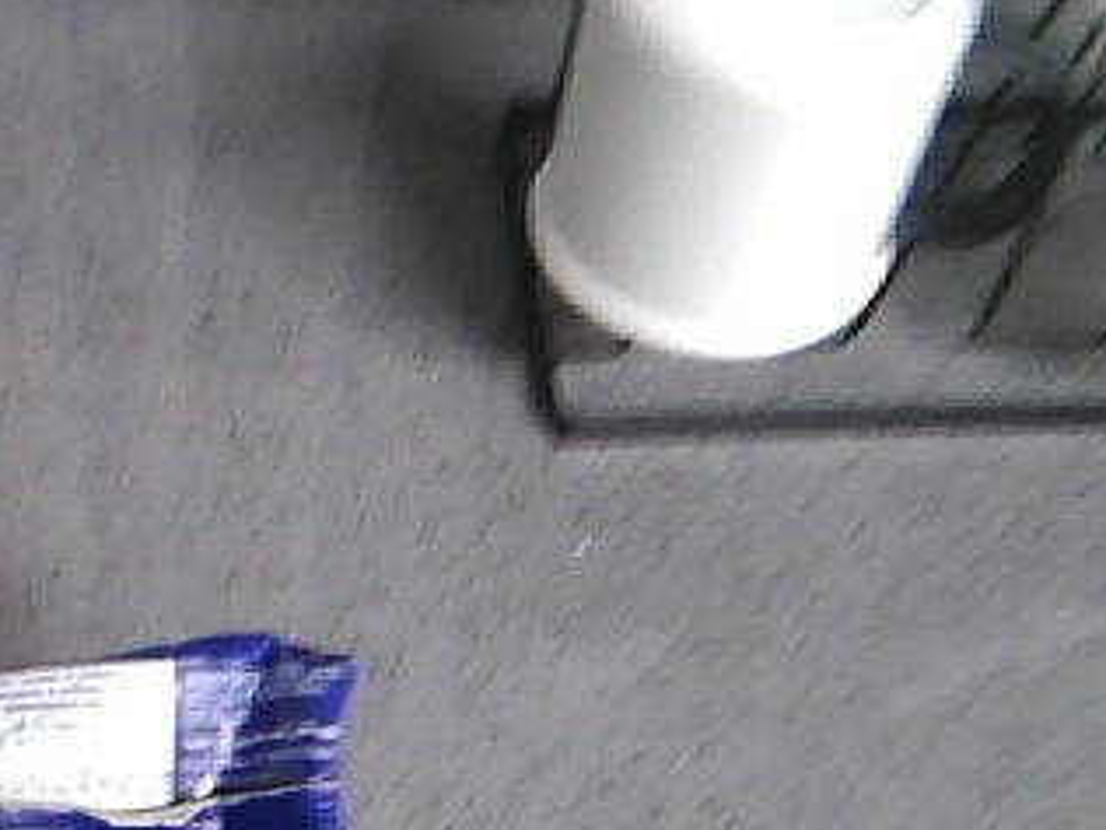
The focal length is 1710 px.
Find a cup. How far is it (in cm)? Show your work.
Pixel: (778, 26)
Endpoints: (572, 52), (914, 166)
Span in the image = √((914 - 572)² + (166 - 52)²) = 360 px
Actual span ≈ 9.0 cm
Distance from the camera = focal length × actual span / span in the image = 1710 × 9.0 / 360 = 42.8 cm
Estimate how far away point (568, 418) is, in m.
0.529
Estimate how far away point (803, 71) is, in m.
0.387
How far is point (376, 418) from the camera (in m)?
0.530
